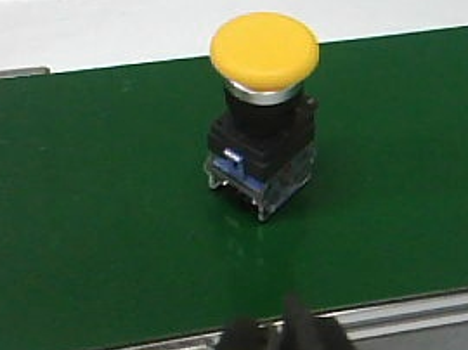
Q: Is the yellow button more than 0.08 metres in width? Answer yes or no.
A: No
Q: Please tell me the depth of the green conveyor belt as seen from the camera. Answer in m. Round it.
A: 0.33
